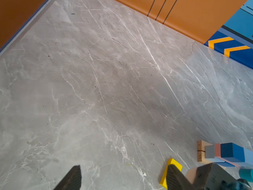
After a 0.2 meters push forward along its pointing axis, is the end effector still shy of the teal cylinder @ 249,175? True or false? False
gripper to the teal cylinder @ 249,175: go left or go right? right
